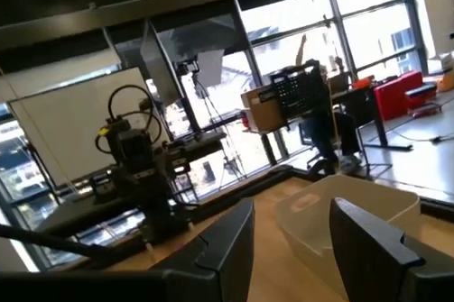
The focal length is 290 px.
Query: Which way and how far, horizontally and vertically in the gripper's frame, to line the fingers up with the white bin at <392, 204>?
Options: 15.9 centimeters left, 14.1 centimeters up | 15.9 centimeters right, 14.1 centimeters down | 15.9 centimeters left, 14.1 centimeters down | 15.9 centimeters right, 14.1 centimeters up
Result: 15.9 centimeters right, 14.1 centimeters down
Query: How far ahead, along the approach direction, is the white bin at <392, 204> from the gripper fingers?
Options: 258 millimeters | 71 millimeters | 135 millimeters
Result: 258 millimeters
